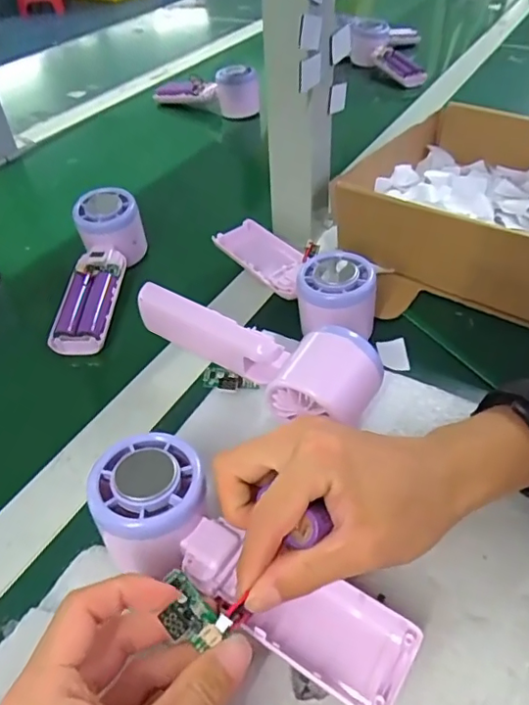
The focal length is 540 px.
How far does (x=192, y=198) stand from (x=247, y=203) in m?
0.068

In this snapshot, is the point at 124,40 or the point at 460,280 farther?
the point at 124,40

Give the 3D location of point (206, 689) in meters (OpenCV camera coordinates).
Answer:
(-0.022, 0.125, 0.202)

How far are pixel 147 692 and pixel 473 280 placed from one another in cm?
34.8

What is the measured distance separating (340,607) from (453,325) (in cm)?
24.8

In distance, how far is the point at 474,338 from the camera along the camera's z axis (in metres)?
0.410

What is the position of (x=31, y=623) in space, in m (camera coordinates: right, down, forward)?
(-0.116, 0.135, 0.272)

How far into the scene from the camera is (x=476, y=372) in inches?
15.18

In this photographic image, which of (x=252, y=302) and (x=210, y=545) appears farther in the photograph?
(x=252, y=302)

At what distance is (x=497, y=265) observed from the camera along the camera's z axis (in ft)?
1.313

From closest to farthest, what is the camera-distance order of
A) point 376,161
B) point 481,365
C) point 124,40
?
1. point 481,365
2. point 376,161
3. point 124,40

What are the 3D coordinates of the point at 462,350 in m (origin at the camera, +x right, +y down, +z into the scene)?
(0.146, -0.002, 0.401)

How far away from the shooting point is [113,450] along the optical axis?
0.274 metres

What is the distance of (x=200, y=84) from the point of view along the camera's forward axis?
0.756 meters

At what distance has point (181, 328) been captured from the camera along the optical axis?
36.2 centimetres

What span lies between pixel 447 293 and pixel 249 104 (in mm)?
421

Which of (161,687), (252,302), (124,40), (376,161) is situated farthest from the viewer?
(124,40)

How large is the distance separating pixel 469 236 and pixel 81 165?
488mm

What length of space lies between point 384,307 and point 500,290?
9.2cm

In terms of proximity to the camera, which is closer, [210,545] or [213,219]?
[210,545]

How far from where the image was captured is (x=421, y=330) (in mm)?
418

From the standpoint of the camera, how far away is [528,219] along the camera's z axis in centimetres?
49.3

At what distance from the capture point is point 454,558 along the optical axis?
0.929 ft
